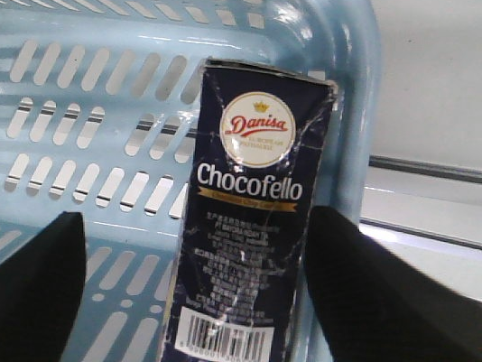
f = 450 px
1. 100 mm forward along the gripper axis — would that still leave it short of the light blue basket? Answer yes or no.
Yes
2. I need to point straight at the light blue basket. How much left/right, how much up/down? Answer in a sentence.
The horizontal and vertical correction to target the light blue basket is 93 mm to the left and 14 mm up.
